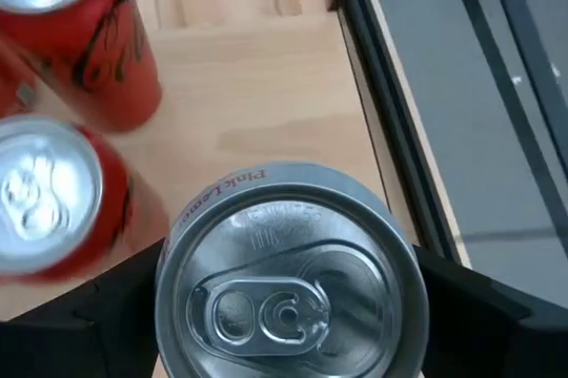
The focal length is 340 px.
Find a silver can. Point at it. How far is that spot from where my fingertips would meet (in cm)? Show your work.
Where the fingertips would meet: at (283, 249), depth ≈ 10.9 cm
Silver can: at (289, 284), depth ≈ 6.9 cm
Forward = object depth - fingertip depth = 6.9 - 10.9 = -4.0 cm
Right of the fingertips ≈ -0.3 cm
Down from the fingertips ≈ 0.0 cm
Distance = √(forward² + right² + down²) = √((-4.0)² + (-0.3)² + 0.0²) = 4.0 cm
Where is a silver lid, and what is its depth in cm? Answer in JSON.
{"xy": [20, 188], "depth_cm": 11.9}
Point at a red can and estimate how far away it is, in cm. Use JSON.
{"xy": [79, 37], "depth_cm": 15.1}
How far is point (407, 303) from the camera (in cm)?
7.1
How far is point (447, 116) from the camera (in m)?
1.293
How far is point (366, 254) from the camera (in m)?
0.071
